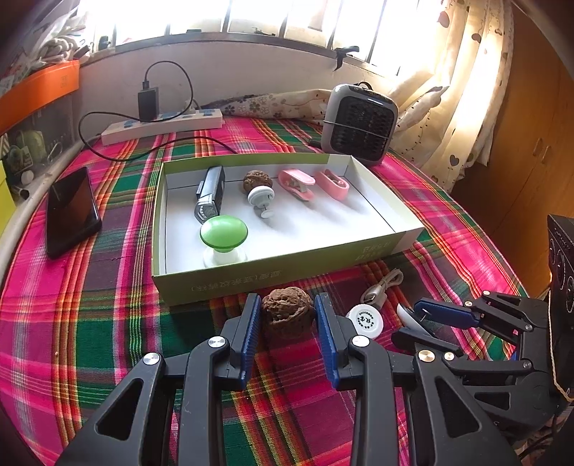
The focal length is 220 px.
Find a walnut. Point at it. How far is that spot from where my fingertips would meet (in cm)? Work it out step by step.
Where the fingertips would meet: pixel (286, 301), depth ≈ 13.1 cm
Walnut: pixel (255, 178), depth ≈ 21.6 cm
Ahead = object depth - fingertip depth = 21.6 - 13.1 = 8.5 cm
Right of the fingertips ≈ -3.1 cm
Down from the fingertips ≈ -10.1 cm
Straight-line distance = √(ahead² + right² + down²) = √(8.5² + (-3.1)² + (-10.1)²) = 13.6 cm
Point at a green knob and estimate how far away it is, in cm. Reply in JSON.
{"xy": [222, 233], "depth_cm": 14.3}
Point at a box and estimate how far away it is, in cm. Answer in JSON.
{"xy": [321, 235], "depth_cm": 20.8}
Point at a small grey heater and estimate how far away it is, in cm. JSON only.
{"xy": [361, 117], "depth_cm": 29.2}
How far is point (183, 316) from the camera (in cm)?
13.1
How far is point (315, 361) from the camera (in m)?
0.127
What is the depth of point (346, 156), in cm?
27.7
